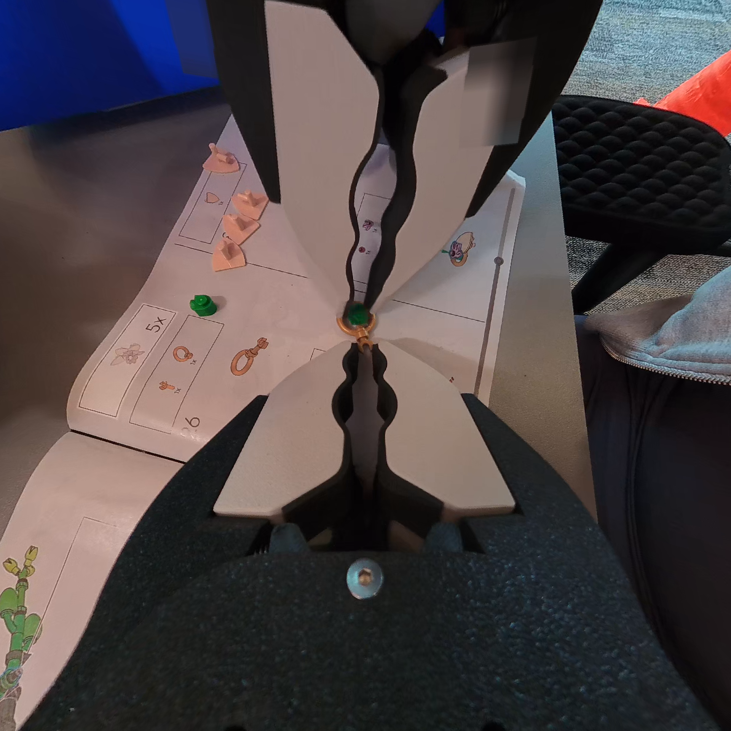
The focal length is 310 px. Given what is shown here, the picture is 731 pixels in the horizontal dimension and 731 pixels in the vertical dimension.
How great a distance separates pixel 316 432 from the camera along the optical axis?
0.269 feet

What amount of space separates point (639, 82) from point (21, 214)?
1.947 meters

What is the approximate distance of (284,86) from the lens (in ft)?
0.242

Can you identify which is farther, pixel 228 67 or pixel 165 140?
pixel 165 140

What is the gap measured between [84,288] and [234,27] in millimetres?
143

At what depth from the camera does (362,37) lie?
3.41 inches

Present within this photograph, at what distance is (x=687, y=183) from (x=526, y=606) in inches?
13.43

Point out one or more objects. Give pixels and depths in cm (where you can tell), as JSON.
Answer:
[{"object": "open instruction booklet", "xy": [276, 312], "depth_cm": 15.1}, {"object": "black mesh chair", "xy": [632, 166]}, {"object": "loose green stud", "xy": [203, 305], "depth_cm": 14.3}]

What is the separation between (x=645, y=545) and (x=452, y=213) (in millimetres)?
253

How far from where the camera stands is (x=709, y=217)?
0.749ft

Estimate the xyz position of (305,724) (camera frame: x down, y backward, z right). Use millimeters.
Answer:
(43, -37, -7)

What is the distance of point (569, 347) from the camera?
0.151m

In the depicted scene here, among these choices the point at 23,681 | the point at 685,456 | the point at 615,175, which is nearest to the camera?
the point at 23,681

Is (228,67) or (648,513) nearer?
(228,67)

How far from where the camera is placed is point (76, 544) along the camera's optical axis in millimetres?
121

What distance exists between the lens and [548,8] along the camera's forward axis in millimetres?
72

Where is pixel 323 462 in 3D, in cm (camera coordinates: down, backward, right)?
(2.3, -7.4, -1.0)

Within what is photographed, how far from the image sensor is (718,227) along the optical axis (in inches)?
8.94
